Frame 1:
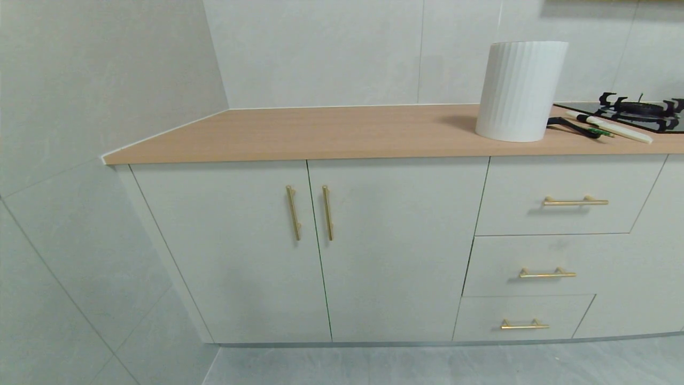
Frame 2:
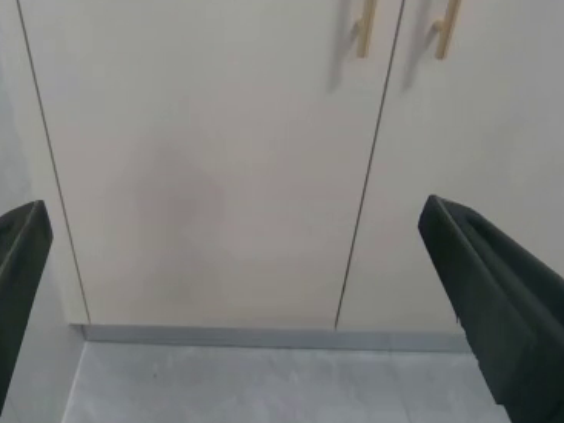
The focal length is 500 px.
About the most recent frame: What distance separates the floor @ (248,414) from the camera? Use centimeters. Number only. 78.1
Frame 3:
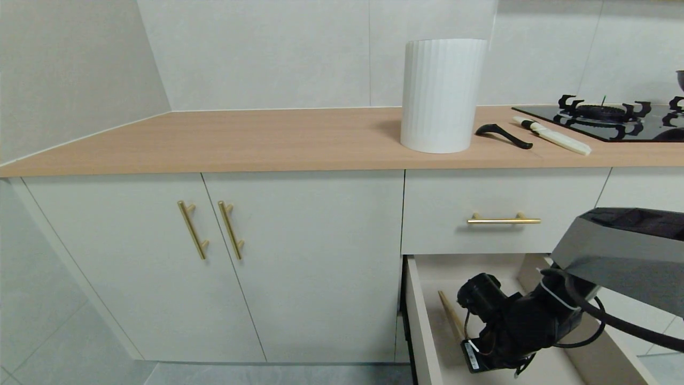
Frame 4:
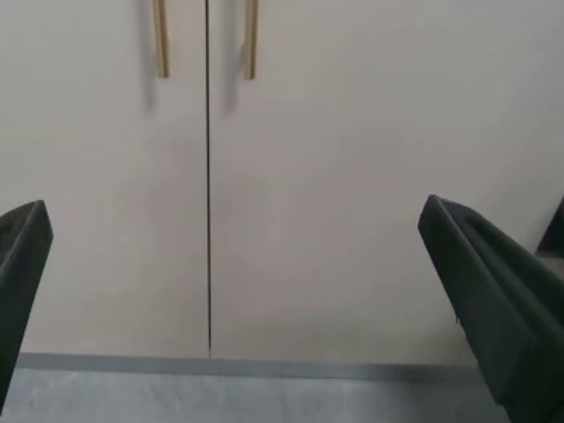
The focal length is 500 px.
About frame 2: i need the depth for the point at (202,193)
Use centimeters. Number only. 62.1
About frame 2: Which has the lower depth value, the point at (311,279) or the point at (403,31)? point at (403,31)
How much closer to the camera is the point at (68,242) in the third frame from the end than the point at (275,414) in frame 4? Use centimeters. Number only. 13.3
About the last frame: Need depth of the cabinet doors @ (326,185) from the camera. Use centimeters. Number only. 55.6
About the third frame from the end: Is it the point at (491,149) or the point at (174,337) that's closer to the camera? point at (491,149)
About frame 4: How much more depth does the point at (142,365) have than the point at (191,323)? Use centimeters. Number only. 11.6
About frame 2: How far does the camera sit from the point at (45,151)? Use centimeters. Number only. 56.5
